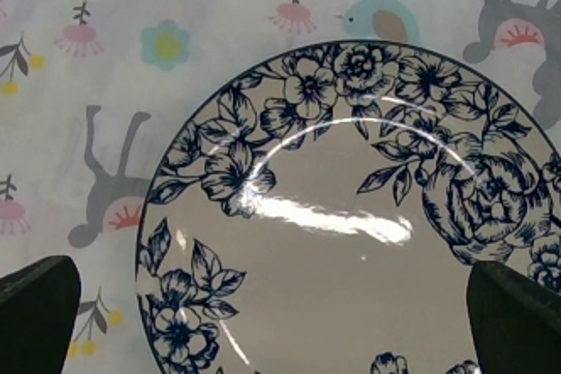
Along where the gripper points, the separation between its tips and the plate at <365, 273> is 3.8 inches.
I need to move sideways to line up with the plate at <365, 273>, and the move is 1.5 inches right.
